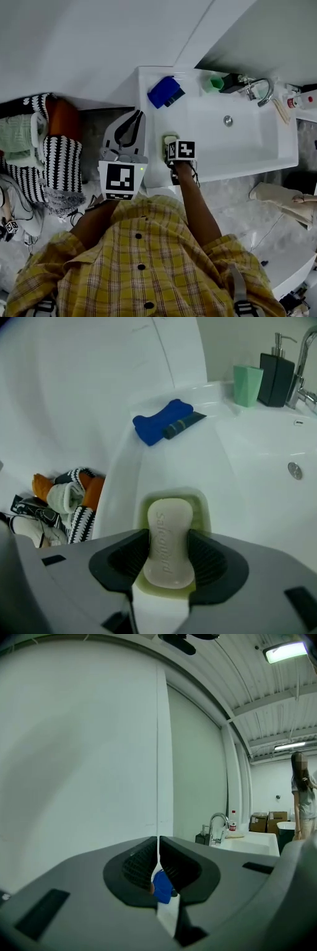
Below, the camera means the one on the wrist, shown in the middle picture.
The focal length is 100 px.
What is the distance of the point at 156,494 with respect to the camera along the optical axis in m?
0.171

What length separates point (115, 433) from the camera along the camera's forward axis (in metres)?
0.403

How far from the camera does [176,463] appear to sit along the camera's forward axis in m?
0.188

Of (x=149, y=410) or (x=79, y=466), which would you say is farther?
(x=79, y=466)

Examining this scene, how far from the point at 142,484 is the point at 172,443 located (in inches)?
4.26

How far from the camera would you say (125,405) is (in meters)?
0.300

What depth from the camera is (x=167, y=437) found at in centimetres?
21.0

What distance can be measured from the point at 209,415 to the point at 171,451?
15.0 cm

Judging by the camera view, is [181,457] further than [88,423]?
No

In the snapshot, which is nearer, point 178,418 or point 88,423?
point 178,418

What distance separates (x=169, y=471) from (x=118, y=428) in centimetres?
32.7

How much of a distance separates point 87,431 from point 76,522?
530 millimetres

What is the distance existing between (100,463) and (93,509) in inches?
12.14

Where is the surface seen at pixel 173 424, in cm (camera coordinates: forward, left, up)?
(20.3, -3.0, 10.9)

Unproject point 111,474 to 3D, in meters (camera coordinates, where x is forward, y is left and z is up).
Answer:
(0.173, 0.084, 0.003)

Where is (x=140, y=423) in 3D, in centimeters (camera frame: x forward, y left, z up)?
(21.3, 4.1, 11.9)

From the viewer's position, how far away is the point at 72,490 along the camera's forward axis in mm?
623

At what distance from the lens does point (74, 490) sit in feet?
2.090

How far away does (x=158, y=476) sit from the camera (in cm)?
18.7

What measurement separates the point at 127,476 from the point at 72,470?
768 mm

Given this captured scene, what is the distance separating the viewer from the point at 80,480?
0.630 meters

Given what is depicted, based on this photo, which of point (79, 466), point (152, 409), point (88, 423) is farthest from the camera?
point (79, 466)

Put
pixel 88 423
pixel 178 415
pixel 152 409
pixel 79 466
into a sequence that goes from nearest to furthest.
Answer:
pixel 178 415, pixel 152 409, pixel 88 423, pixel 79 466
